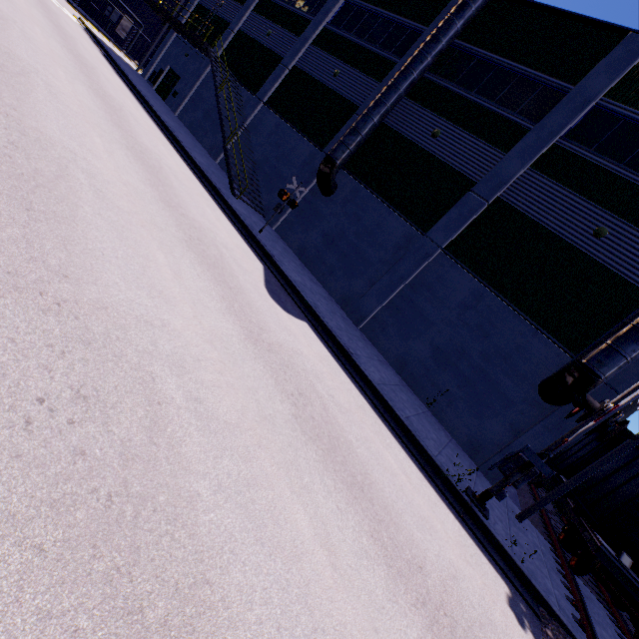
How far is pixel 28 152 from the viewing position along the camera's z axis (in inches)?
208

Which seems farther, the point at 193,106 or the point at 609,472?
the point at 193,106

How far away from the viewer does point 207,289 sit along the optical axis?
6.48m

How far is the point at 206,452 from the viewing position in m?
3.41

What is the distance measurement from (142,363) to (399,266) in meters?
12.3

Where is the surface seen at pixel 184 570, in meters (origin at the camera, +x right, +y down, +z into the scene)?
(-1.03, 1.92, 2.44)

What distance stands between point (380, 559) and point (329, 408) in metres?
2.76

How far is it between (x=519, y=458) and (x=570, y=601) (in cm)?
364

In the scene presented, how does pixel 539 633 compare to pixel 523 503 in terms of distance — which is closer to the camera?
pixel 539 633

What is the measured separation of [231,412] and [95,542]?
2.08 m

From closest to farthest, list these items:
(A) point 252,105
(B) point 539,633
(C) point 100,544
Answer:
1. (C) point 100,544
2. (B) point 539,633
3. (A) point 252,105

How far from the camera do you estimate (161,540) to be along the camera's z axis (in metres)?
2.47

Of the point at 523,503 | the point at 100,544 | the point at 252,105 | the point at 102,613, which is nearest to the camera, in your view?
the point at 102,613

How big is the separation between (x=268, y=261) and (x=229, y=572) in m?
10.5

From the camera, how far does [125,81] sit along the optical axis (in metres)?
20.2

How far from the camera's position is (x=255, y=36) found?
22812 mm

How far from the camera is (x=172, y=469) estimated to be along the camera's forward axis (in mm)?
2980

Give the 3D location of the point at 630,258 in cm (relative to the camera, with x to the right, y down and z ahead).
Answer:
(1040, -205, 1068)

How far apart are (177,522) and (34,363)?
1832 mm

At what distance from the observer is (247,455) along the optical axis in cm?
383

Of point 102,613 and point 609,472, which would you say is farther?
point 609,472

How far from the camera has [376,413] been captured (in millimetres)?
8539

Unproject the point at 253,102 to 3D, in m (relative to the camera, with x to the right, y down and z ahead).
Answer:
(-4.40, -14.39, 21.17)
